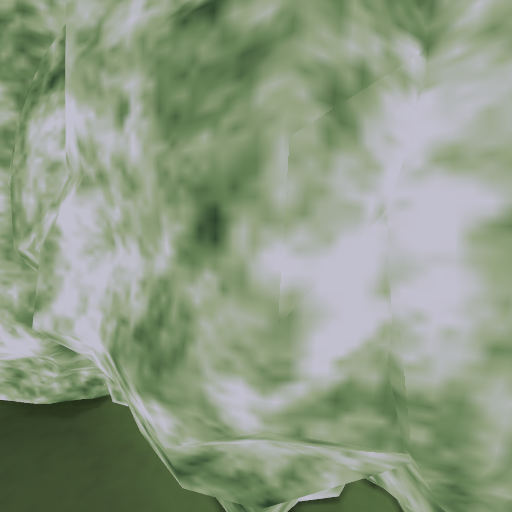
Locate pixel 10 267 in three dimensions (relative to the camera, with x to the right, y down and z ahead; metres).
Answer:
(-1.798, 0.084, 1.976)

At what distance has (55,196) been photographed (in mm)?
1640

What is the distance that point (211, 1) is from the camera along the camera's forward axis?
0.841 m

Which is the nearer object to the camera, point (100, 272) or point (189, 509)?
point (100, 272)

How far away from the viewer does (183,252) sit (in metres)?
1.004

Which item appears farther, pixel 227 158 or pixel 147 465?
pixel 147 465

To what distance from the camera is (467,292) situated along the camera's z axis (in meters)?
0.681

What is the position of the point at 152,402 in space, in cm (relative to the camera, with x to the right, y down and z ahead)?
(-41.0, 58.0, 106.9)

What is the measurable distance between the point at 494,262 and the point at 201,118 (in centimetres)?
90.5

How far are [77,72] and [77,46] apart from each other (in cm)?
10.9

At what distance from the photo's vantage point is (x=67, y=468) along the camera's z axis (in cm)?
213.7

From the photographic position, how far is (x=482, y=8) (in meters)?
0.839

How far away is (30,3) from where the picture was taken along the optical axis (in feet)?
6.020

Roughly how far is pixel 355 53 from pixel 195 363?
3.493 ft

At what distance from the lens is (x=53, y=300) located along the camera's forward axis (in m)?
1.528

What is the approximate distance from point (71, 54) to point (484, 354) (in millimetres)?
1845

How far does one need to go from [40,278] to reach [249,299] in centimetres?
144.5

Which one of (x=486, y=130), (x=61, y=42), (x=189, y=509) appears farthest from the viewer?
(x=189, y=509)

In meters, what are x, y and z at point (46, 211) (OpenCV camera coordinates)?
(-1.294, -0.275, 1.666)

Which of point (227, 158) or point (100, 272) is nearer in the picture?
point (227, 158)

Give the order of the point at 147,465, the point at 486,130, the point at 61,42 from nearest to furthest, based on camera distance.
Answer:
the point at 486,130 < the point at 61,42 < the point at 147,465

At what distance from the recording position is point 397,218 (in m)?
0.840

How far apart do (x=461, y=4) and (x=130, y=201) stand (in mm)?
1382
